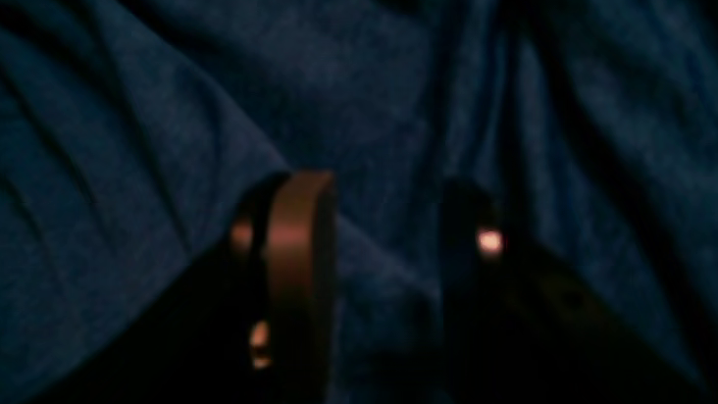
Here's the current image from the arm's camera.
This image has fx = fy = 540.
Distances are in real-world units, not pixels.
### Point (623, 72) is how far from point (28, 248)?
20.2 centimeters.

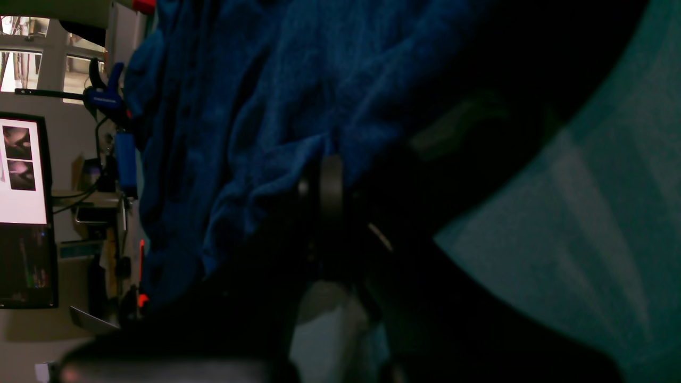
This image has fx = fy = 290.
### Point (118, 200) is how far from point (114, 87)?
39.8 centimeters.

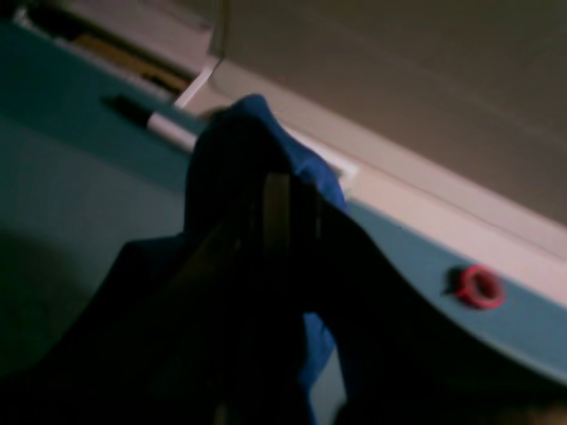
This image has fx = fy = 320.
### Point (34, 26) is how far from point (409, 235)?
46.7 centimeters.

